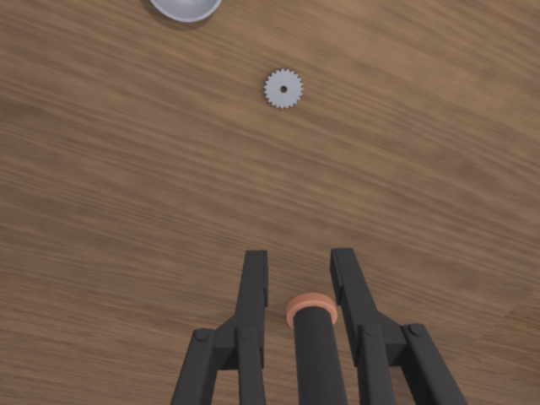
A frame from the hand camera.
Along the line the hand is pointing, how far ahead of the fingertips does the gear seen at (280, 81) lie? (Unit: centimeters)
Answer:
29.8 cm.
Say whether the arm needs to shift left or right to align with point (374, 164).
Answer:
Right.
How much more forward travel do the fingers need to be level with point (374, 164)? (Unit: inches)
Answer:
12.2 in.
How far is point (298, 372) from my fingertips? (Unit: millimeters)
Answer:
429 mm.
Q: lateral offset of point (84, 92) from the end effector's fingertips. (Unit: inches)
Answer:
9.3 in to the left.
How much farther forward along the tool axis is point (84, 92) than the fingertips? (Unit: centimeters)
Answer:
30.5 cm.
